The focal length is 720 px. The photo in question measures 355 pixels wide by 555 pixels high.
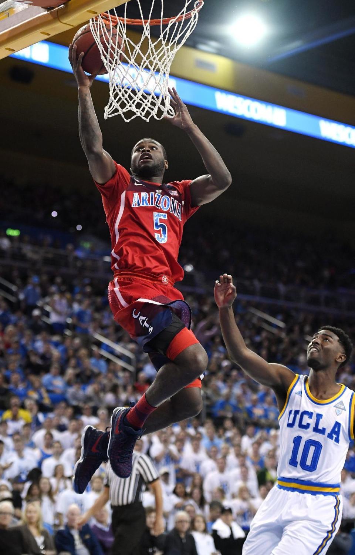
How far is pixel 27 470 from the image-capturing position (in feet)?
29.2

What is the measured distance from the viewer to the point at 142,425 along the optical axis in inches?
161

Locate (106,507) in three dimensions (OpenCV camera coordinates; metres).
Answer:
(-0.85, 2.75, 8.63)

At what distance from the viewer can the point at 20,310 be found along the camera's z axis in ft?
43.5

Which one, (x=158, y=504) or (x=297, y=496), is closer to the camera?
(x=297, y=496)

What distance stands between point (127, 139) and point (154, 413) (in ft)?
43.5

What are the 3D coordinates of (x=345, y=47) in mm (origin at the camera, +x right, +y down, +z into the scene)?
(3538, -4819, 15180)

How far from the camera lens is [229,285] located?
4.84 m

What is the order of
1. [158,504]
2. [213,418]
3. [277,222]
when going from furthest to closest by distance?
[277,222] > [213,418] > [158,504]

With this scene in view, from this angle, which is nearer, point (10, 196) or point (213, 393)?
point (213, 393)

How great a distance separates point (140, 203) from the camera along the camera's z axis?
4.41 metres

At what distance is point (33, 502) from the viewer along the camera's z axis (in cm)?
759

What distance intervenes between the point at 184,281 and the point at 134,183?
13342mm

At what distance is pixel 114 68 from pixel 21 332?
28.6 feet

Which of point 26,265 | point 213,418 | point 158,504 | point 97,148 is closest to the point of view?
point 97,148

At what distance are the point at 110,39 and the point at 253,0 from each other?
989 centimetres

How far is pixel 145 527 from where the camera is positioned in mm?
8086

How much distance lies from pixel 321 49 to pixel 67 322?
25.7 ft

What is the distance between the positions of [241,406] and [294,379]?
27.2 feet

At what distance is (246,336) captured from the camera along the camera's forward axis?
1642cm

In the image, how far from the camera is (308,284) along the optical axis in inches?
814

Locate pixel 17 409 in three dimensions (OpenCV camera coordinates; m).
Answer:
(-2.15, 1.77, 9.76)

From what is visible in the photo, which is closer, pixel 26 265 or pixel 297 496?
pixel 297 496
